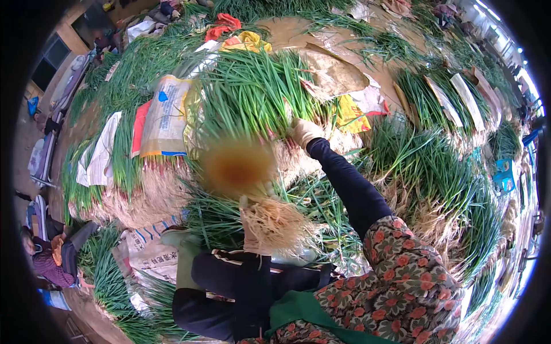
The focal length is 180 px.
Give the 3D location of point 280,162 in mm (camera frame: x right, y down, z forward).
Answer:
(-6, -32, 571)

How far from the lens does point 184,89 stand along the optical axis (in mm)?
668

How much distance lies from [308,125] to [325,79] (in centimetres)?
34.8

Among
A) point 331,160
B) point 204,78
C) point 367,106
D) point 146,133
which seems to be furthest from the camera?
point 367,106

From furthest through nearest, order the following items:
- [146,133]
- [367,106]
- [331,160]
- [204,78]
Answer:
[367,106], [204,78], [146,133], [331,160]

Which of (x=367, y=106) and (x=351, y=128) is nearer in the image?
(x=351, y=128)

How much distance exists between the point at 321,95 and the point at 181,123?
0.56m

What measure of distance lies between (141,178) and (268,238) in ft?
1.88

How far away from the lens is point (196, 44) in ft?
3.81

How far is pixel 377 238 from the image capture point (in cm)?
23.3

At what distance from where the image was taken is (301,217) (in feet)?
1.14

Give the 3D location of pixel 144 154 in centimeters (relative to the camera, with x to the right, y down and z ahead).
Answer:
(-52.2, -7.0, 51.7)

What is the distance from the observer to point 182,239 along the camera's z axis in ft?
2.16

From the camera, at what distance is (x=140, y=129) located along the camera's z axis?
0.62m

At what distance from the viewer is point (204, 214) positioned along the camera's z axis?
0.68m

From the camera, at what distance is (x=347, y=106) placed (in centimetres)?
71.3

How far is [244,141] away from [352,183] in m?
0.41

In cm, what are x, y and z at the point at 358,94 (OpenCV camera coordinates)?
(47.0, -47.8, 93.4)

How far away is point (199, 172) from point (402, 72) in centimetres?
156.4

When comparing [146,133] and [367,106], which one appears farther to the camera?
[367,106]

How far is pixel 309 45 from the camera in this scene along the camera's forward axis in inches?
32.89

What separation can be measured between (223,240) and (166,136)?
0.46 metres
